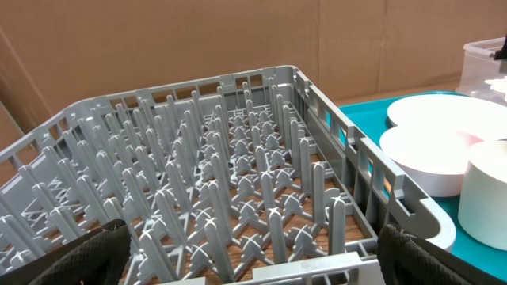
[request] Can you see if the white bowl at (428, 150) is left of the fingertips? True or false?
[reply] False
[request] What distance along the pointing axis separates the jaws from the white bowl at (428, 150) in centimetres? Number only.
[reply] 25.6
[request] How far does the small white cup at (483, 201) lie from the point of view of this shot in centimetres? Number only.
[reply] 23.7
[request] teleop check: sideways distance from claw to the small white cup at (483, 201) in centimetres? Number only. Count left as positive.
[reply] -21.4
